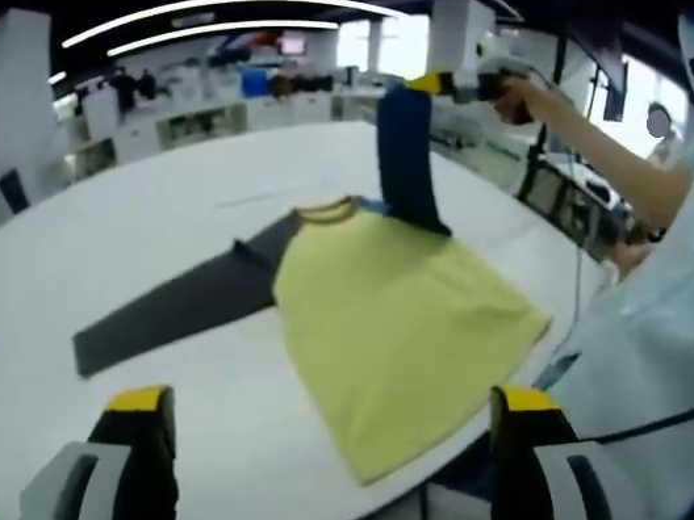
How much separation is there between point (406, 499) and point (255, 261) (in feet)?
1.219

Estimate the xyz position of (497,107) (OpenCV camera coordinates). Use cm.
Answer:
(21.1, -21.3, 30.3)

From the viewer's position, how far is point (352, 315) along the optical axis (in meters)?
0.343

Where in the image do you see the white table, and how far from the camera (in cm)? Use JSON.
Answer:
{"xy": [162, 188], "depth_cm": 60.5}

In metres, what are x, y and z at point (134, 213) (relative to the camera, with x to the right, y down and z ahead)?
(-0.494, -0.117, 0.510)

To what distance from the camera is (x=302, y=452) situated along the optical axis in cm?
21.1

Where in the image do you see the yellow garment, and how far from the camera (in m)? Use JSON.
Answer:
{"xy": [405, 326], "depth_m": 0.335}

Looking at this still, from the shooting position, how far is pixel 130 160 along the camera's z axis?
1661mm

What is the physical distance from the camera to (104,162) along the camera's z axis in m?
2.052

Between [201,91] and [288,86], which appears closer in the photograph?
[201,91]

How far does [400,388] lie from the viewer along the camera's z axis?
0.271m

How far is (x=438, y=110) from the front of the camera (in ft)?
10.307

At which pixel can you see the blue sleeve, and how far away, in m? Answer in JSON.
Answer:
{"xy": [409, 155], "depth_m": 0.390}

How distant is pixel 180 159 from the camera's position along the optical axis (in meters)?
0.776

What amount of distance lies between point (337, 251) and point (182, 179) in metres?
0.526

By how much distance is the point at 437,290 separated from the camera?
0.387 meters

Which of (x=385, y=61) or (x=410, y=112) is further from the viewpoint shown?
(x=385, y=61)

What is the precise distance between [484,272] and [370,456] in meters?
0.340

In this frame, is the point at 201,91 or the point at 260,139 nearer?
the point at 260,139

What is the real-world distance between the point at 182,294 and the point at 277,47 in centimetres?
541.0
